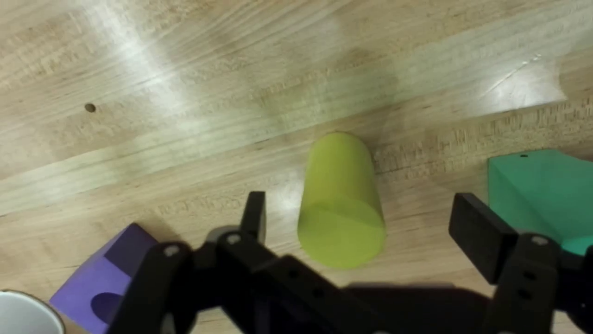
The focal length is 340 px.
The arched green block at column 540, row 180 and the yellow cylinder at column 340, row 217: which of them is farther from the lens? arched green block
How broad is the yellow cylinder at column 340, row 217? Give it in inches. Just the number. 1.4
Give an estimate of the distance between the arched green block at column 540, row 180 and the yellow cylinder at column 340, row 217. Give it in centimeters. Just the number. 10.8
